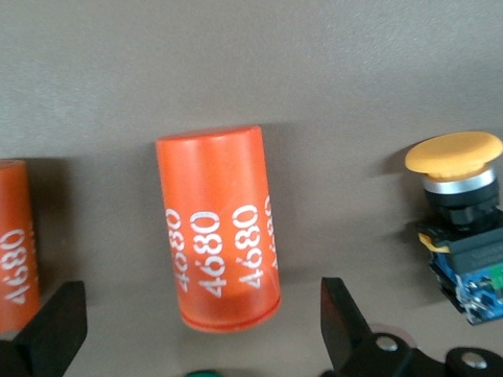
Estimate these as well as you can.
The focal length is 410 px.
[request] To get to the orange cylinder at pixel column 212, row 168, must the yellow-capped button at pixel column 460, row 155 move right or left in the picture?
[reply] left
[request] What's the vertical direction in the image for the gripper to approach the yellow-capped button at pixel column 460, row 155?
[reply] up
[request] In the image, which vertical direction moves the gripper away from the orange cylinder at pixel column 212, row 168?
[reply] down
